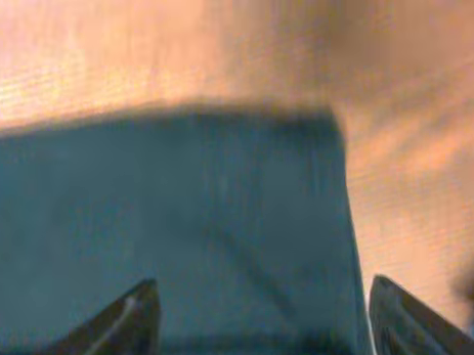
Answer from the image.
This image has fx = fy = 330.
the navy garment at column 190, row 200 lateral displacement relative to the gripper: Left by 0.05 m
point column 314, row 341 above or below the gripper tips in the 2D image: Below
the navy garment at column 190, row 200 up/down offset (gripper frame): Down by 0.03 m
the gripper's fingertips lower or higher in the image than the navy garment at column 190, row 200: Lower
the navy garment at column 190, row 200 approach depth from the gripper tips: 0.12 m
